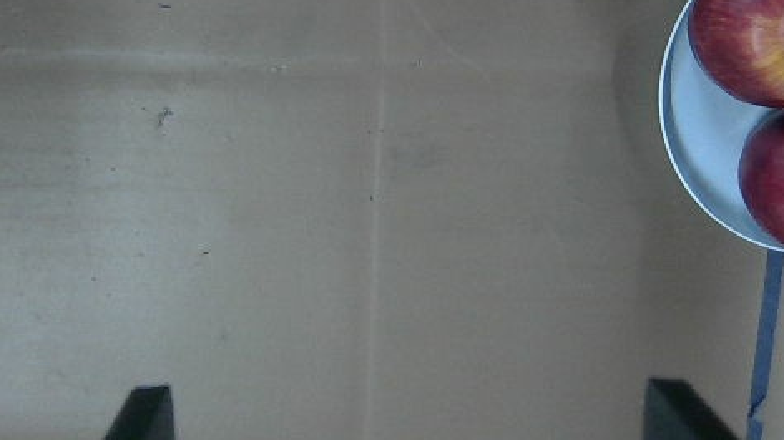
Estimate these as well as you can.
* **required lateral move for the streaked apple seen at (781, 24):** Right
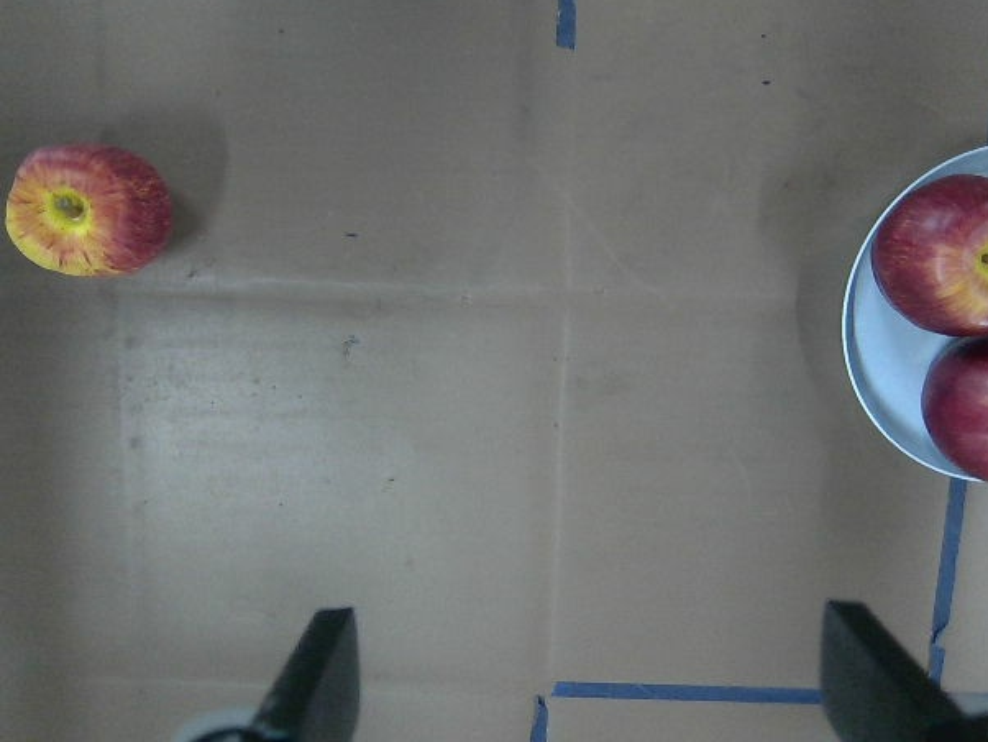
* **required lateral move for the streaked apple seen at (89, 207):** Left
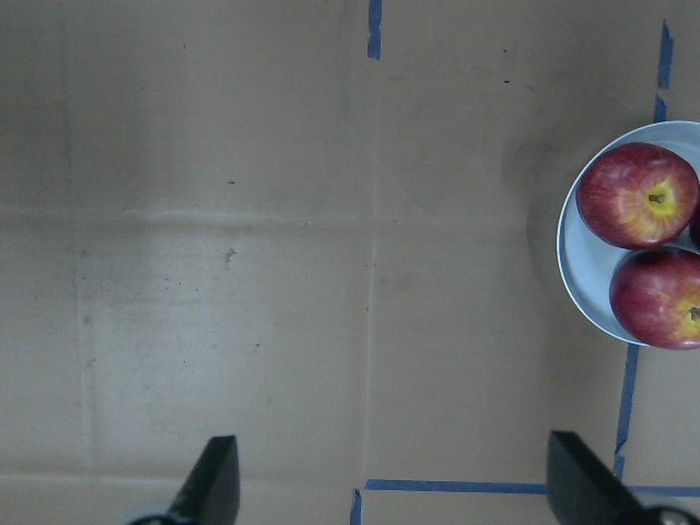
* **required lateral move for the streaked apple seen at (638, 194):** Right
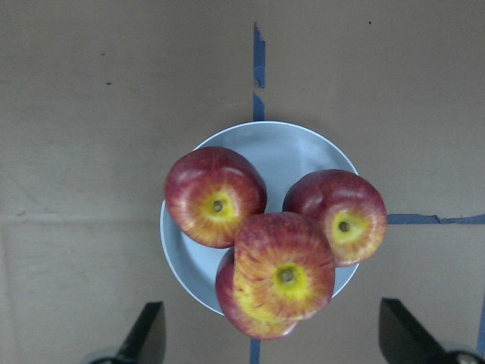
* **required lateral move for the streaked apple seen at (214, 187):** Left
